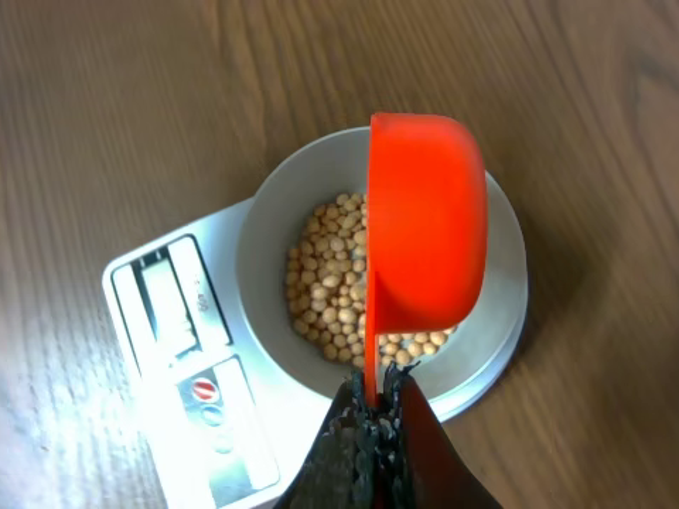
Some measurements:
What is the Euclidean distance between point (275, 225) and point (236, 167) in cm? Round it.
9 centimeters.

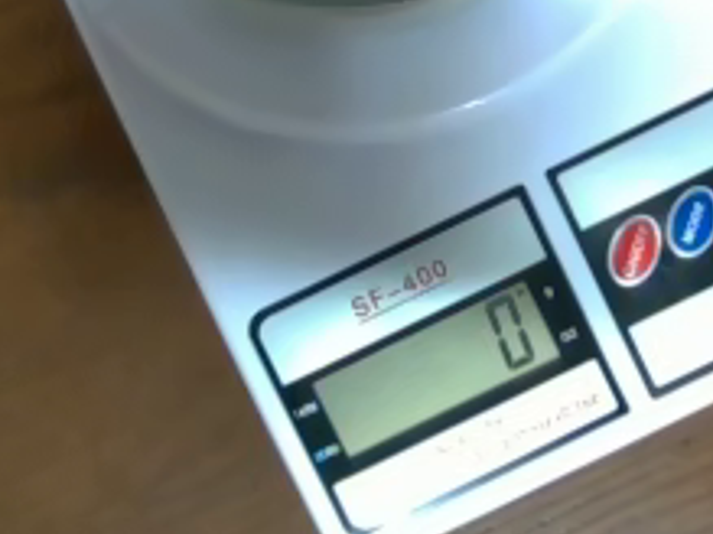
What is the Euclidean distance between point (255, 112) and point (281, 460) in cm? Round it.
8 centimeters.

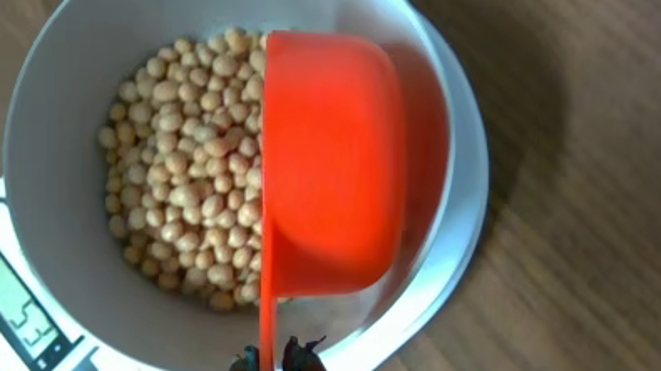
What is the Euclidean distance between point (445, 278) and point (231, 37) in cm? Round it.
10 centimeters.

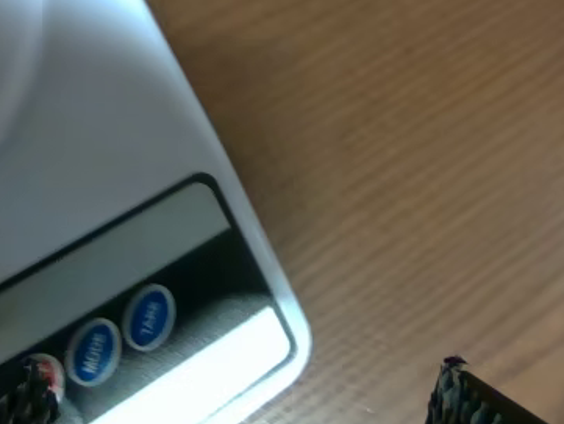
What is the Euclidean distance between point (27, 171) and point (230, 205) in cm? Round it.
5 centimeters.

